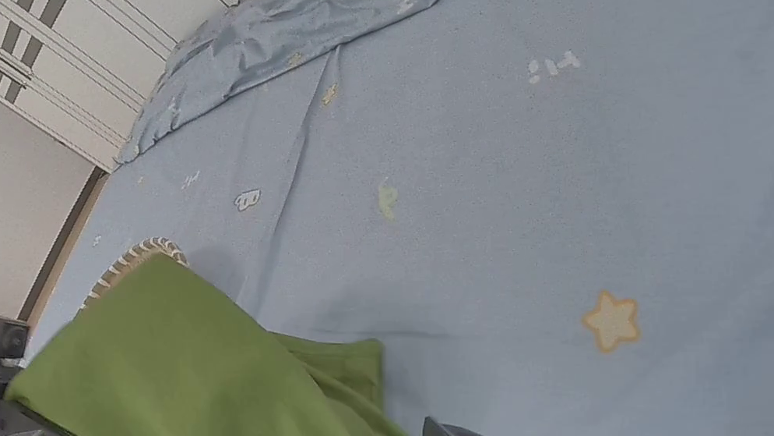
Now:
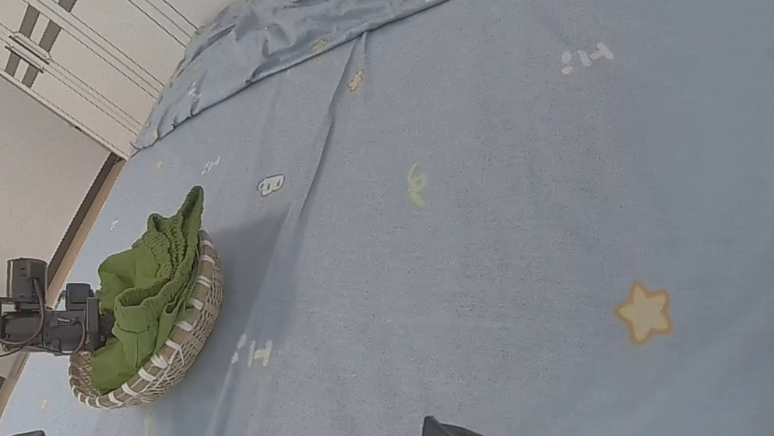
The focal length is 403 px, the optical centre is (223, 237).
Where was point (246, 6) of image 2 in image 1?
[224, 20]
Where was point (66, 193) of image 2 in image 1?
[51, 207]
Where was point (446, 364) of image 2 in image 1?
[416, 376]
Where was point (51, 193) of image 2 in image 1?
[36, 208]
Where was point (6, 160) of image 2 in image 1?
out of view
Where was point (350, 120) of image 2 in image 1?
[323, 134]
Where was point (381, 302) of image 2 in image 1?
[354, 315]
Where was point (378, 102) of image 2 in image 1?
[351, 115]
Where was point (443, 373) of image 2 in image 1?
[413, 384]
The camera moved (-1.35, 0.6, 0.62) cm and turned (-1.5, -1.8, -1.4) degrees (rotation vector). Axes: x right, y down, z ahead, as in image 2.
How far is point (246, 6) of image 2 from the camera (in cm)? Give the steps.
Same point in image 1: (224, 20)
Lens distortion: too large to triangulate
Depth by eye ≈ 105.6 cm
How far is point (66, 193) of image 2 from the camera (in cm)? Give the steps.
Same point in image 1: (51, 207)
Lens distortion: small
Without the rotation = (51, 207) rotated by (1.5, 1.8, 1.4) degrees = (66, 193)
Disparity in x = 66 − 66 = 0 px, too small to triangulate
Depth by eye ≈ 331.9 cm
